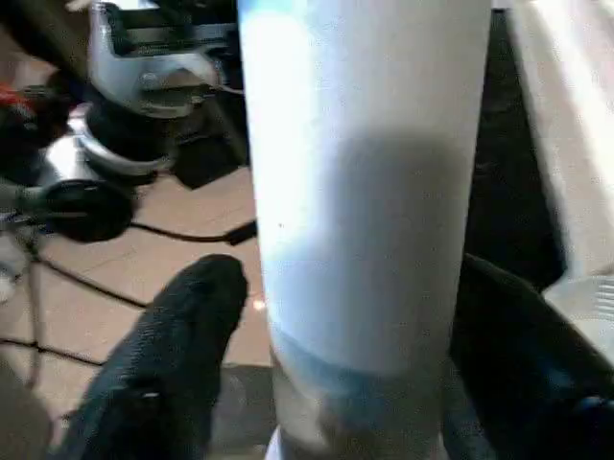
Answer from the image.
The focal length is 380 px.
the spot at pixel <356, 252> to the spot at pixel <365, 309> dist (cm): 1
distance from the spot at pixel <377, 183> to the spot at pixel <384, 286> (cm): 2
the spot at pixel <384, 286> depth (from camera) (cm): 7
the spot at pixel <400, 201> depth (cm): 6
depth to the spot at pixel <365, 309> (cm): 7
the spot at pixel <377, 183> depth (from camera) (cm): 6
